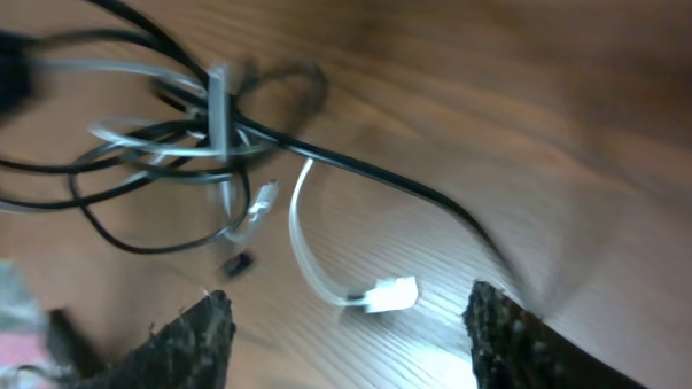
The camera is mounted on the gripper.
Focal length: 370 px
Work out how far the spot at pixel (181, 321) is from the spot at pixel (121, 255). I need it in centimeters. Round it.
They're about 44 centimeters apart.
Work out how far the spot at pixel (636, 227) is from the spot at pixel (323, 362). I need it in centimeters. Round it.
They're about 20 centimeters apart.
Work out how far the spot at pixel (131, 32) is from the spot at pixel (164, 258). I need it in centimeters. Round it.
They're about 27 centimeters apart.
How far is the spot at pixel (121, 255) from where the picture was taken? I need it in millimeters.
Its depth is about 451 millimeters.
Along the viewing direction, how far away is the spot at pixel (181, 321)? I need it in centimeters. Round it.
8 centimeters, roughly.
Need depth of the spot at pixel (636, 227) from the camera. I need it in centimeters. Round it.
16 centimeters.
